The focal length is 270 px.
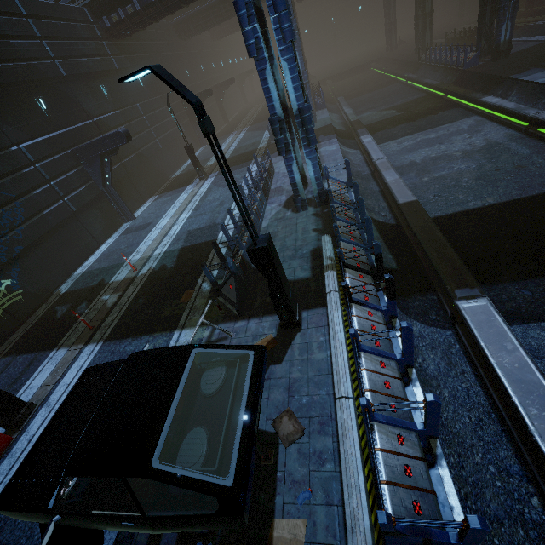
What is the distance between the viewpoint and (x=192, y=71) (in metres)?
34.5

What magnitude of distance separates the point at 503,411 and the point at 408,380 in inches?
73.4

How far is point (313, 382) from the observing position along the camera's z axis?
554 cm

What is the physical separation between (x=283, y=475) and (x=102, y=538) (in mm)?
2633

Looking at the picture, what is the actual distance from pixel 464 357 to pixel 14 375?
1335 cm

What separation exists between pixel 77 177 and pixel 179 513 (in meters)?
18.2

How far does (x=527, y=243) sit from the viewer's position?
7.82 meters

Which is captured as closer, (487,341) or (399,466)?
(399,466)

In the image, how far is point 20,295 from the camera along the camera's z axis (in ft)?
39.7

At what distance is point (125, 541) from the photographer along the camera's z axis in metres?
4.51

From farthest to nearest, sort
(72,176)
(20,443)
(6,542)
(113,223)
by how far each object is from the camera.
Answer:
(113,223) → (72,176) → (20,443) → (6,542)

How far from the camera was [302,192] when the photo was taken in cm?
1077

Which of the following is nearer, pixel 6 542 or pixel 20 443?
pixel 6 542

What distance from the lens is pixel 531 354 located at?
18.5 ft

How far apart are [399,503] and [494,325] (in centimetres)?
415

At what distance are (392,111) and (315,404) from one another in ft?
80.4

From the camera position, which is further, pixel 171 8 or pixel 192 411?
pixel 171 8

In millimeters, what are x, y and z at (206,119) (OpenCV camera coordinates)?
(-1016, -2353, 4195)

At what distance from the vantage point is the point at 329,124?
819 inches

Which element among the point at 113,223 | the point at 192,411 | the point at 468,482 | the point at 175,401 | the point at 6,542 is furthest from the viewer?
the point at 113,223

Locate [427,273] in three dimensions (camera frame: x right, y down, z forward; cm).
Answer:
(451, 4, 790)

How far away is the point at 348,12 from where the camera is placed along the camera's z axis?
198 ft

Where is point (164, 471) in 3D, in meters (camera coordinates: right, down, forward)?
(-1.14, 2.10, 2.88)
